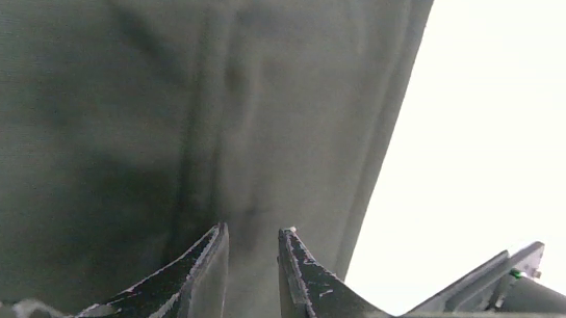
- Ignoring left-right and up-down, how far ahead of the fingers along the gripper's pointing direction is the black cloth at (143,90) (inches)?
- 1.0 inches
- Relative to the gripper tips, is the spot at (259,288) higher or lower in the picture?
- lower
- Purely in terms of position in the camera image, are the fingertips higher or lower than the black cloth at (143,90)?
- lower
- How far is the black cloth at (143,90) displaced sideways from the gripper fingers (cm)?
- 3.4 centimeters left
